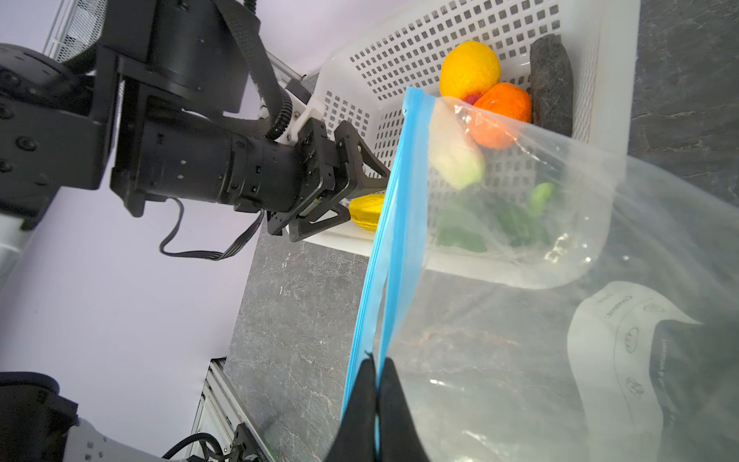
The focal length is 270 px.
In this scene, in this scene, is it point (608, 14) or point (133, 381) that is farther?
point (133, 381)

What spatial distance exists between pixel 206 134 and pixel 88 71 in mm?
65

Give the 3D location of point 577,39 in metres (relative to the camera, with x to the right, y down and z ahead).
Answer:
(0.186, -0.160, 0.227)

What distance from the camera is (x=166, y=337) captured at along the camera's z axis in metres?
0.630

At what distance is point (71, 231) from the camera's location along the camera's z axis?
19.78 inches

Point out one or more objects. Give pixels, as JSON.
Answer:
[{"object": "white printed panel", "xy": [606, 322]}, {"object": "light-blue zipper", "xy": [395, 208]}]

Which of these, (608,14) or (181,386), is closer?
(608,14)

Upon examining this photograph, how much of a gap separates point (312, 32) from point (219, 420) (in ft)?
2.674

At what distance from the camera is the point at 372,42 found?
33.9 cm

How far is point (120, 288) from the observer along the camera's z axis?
0.563 metres

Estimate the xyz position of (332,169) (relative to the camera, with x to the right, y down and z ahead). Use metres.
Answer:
(-0.028, -0.046, 0.207)

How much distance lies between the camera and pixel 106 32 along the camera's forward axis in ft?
0.444

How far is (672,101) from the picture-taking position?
20.5cm

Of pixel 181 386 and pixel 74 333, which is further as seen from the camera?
pixel 181 386

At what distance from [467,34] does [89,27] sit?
2.064 ft

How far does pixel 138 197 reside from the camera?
165 mm

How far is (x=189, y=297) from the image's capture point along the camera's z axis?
0.645m
